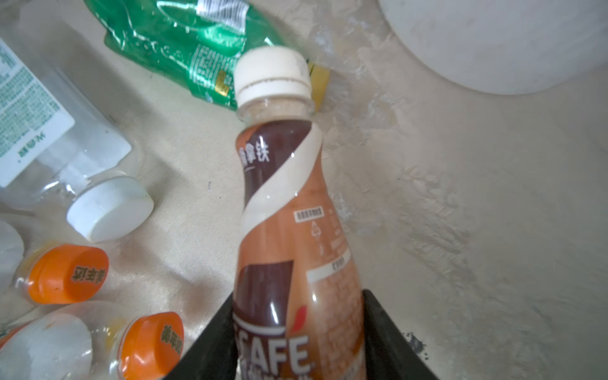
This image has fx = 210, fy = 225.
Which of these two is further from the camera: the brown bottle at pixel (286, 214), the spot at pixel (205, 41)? spot at pixel (205, 41)
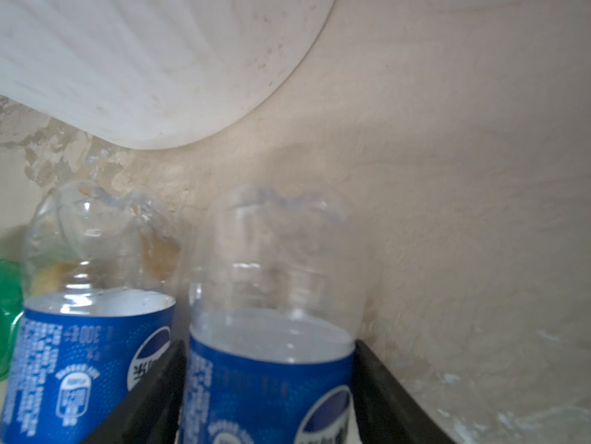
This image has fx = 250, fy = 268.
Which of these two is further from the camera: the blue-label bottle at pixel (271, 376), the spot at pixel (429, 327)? spot at pixel (429, 327)
